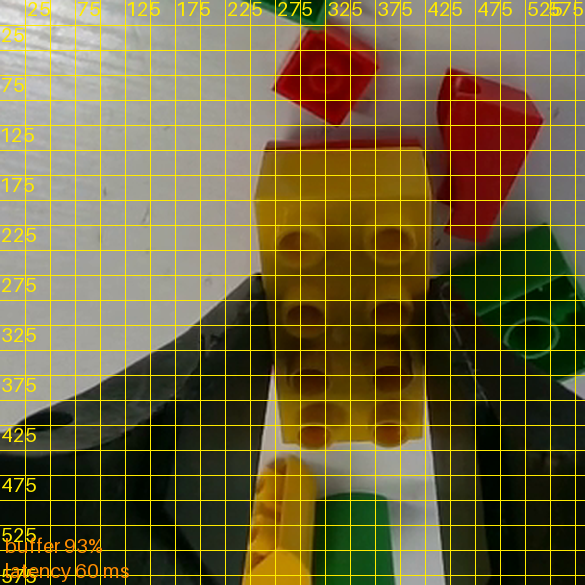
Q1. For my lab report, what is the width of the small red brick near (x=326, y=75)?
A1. 17 mm.

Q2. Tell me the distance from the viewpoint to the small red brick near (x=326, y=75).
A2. 141 mm.

